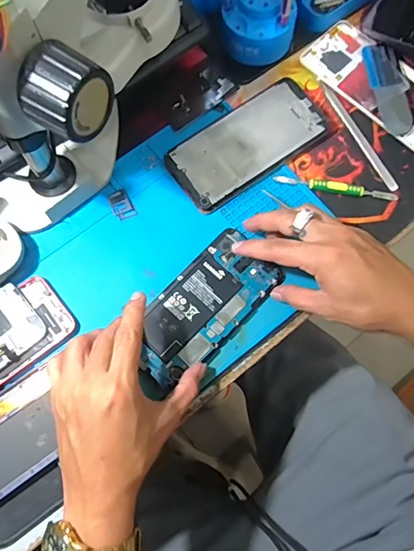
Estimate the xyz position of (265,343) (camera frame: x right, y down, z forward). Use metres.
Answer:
(0.055, 0.065, 0.396)

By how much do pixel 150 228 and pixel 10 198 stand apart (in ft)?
0.44

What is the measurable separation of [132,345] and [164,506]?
0.31 meters

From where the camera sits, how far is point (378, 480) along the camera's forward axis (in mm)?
426

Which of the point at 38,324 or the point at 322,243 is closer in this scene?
the point at 322,243

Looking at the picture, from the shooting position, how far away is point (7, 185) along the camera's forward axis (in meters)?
0.41

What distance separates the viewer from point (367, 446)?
442 mm

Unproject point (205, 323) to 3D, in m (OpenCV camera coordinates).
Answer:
(-0.001, 0.045, 0.387)

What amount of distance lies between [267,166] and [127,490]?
1.060 ft

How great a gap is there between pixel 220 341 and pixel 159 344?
2.18 inches

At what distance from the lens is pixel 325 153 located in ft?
1.48

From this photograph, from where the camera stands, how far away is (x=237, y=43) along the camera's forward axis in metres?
0.46

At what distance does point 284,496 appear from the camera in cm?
43.5

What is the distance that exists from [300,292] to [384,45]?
1.000 feet

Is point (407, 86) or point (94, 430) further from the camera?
point (407, 86)

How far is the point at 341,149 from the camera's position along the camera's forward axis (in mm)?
453

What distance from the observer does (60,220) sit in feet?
1.38

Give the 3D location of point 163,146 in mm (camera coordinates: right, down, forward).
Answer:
(-44, -130, 446)

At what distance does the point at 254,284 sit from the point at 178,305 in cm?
7.4

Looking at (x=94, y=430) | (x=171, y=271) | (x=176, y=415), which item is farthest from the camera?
(x=171, y=271)

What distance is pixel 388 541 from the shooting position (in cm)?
39.3

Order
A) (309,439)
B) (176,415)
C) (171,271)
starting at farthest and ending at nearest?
(309,439) > (171,271) > (176,415)

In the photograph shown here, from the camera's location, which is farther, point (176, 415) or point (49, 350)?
point (49, 350)
